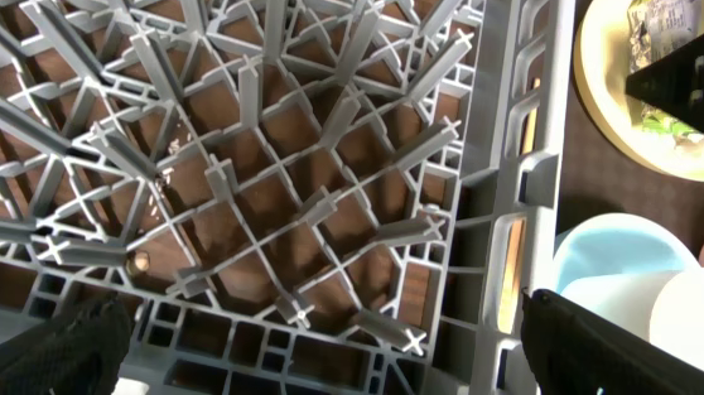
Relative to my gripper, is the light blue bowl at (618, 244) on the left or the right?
Right

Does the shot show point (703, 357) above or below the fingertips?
Below

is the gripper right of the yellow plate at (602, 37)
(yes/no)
No

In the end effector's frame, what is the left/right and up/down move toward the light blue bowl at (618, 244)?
Right: 20.0 cm / down: 9.4 cm

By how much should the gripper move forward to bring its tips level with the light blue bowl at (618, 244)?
15.2 cm

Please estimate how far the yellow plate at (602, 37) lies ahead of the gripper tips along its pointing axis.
28.2 cm

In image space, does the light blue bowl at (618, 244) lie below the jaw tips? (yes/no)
No

